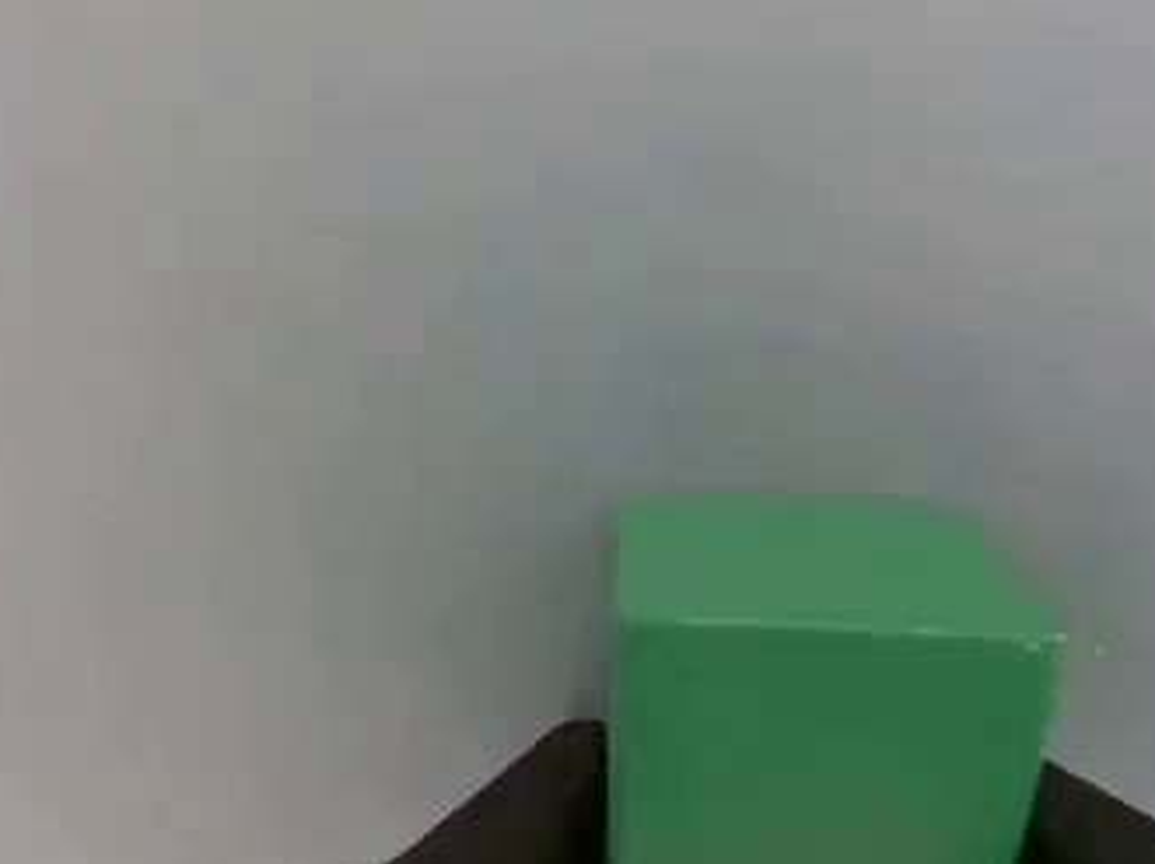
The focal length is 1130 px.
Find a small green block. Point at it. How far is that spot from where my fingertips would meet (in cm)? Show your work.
Where the fingertips would meet: pixel (762, 761), depth ≈ 10.9 cm
Small green block: pixel (838, 652), depth ≈ 7.6 cm
Ahead = object depth - fingertip depth = 7.6 - 10.9 = -3.3 cm
Right of the fingertips ≈ 0.2 cm
Down from the fingertips ≈ -1.3 cm
Total distance = √(ahead² + right² + down²) = √((-3.3)² + 0.2² + (-1.3)²) = 3.6 cm
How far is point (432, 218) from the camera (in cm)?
9.2
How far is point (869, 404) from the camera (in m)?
0.099
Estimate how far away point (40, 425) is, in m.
0.095
